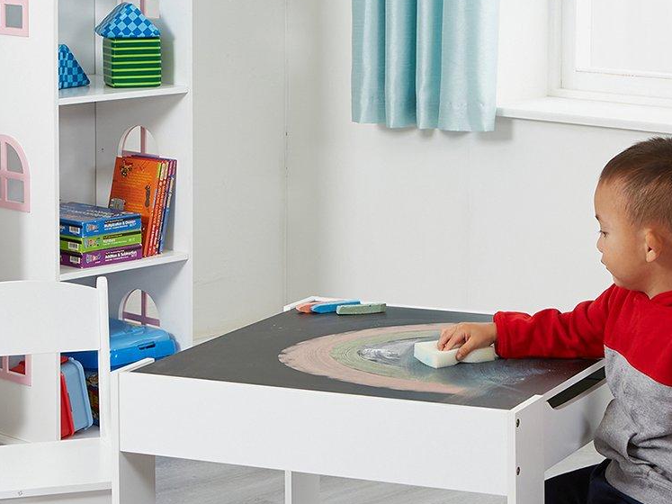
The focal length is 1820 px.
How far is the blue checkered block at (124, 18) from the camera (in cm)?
414.5
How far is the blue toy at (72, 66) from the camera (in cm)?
408.6
